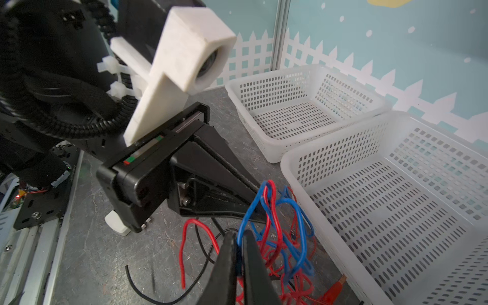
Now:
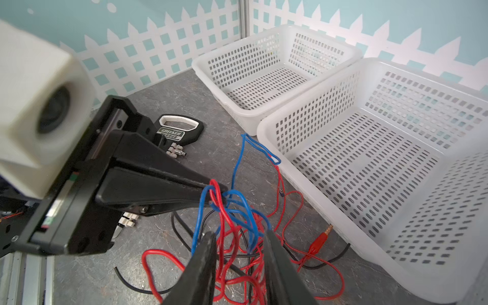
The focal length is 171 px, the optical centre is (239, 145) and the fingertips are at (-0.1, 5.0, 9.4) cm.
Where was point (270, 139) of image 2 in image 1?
[292, 172]
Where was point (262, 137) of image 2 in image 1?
[285, 168]
